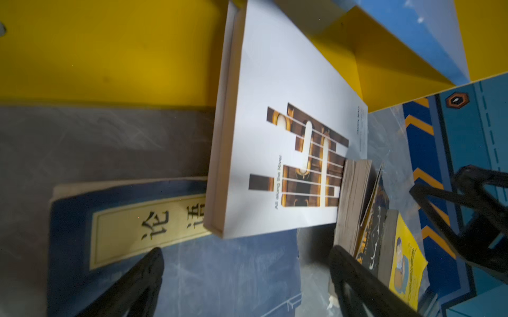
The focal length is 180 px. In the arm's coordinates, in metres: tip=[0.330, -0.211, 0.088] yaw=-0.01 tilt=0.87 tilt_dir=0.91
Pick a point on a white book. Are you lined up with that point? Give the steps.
White book: at (291, 112)
Spot straight below the gripper: (206, 238)
Offset right in the image ≈ 0.058 m
Offset up in the image ≈ 0.096 m
Image right, in the arm's axes = (cos(yaw), sin(yaw)) = (cos(-0.01), sin(-0.01)) = (1.000, -0.010)
Image up, in the arm's axes = (-sin(yaw), cos(yaw)) = (0.010, 1.000)
Move = offset right × image right + offset up × image up = 0.058 × (1.000, -0.010) + 0.096 × (0.010, 1.000) = (0.059, 0.095) m
Goal = tip + move = (0.330, -0.211) + (0.059, 0.095) = (0.389, -0.116) m
Distance to move = √(0.059² + 0.095²) = 0.112 m
Lined up (within 0.02 m)? 0.112 ≥ 0.02, so no
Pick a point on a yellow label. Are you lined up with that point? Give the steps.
Yellow label: at (133, 228)
Spot straight below the gripper: (206, 238)
Offset right in the image ≈ -0.049 m
Offset up in the image ≈ 0.012 m
Image right, in the arm's axes = (cos(yaw), sin(yaw)) = (cos(-0.01), sin(-0.01)) = (1.000, -0.010)
Image up, in the arm's axes = (-sin(yaw), cos(yaw)) = (0.010, 1.000)
Move = offset right × image right + offset up × image up = -0.049 × (1.000, -0.010) + 0.012 × (0.010, 1.000) = (-0.049, 0.012) m
Goal = tip + move = (0.330, -0.211) + (-0.049, 0.012) = (0.281, -0.199) m
Distance to move = √((-0.049)² + 0.012²) = 0.050 m
Lined up (within 0.02 m)? 0.050 ≥ 0.02, so no
